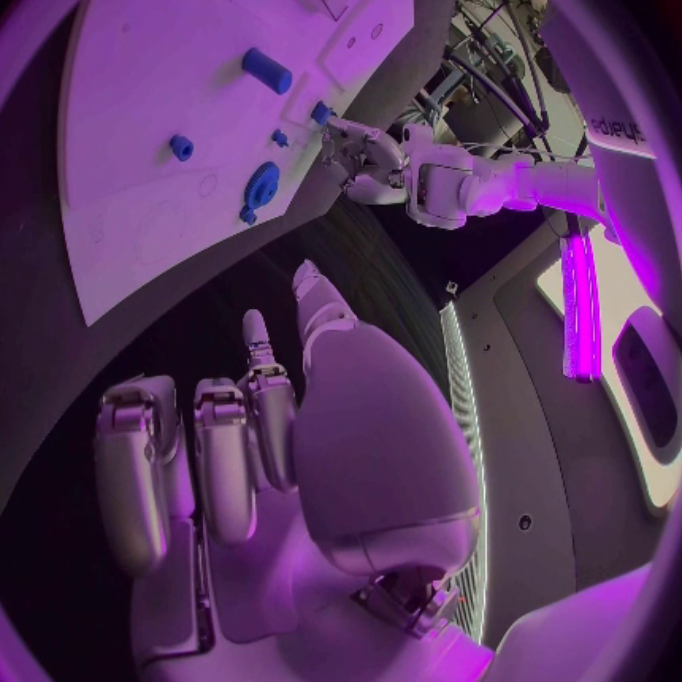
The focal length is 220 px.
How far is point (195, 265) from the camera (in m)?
0.297
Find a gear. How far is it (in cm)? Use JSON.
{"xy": [262, 189], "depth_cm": 25.9}
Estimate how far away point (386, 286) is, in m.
1.676
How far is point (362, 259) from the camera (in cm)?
154.1
